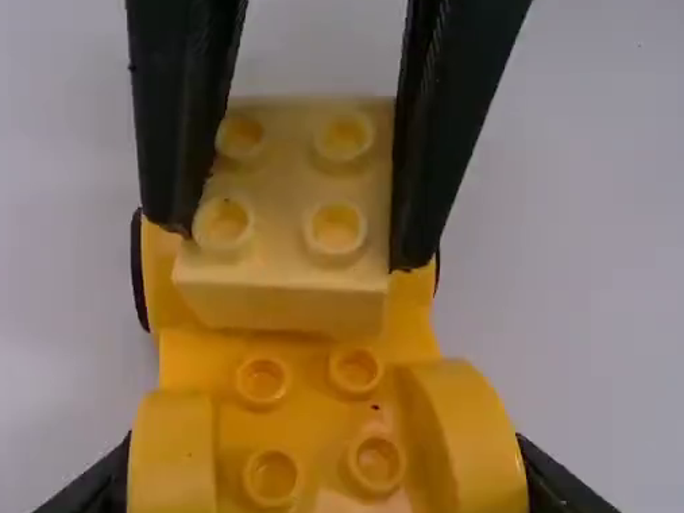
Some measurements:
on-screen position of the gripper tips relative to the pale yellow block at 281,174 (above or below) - Below
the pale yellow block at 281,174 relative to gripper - Left by 0.7 cm, up by 5.0 cm, forward by 1.2 cm
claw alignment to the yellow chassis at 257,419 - Left by 1.1 cm, up by 1.5 cm
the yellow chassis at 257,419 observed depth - 8.4 cm
